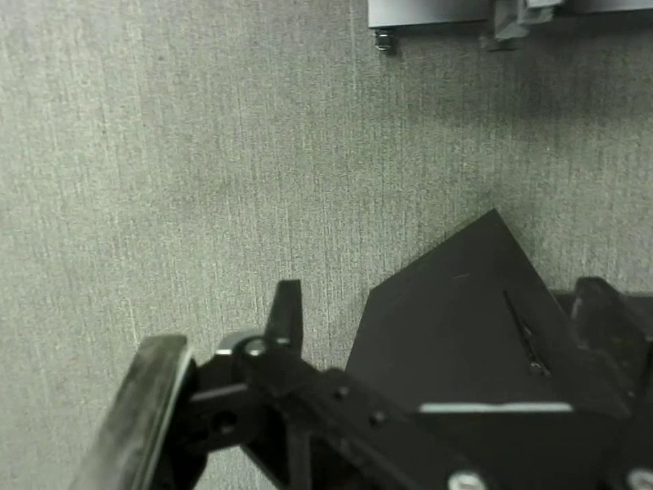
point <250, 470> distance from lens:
140 centimetres
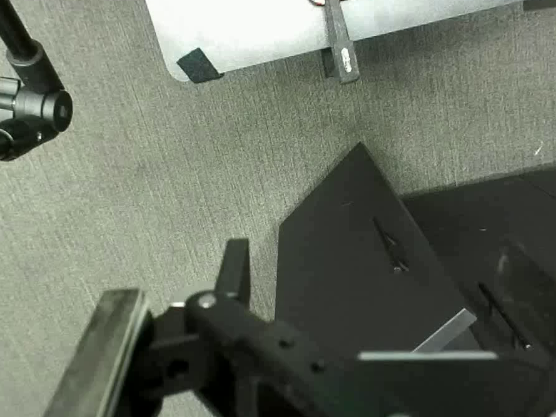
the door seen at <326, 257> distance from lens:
90 centimetres
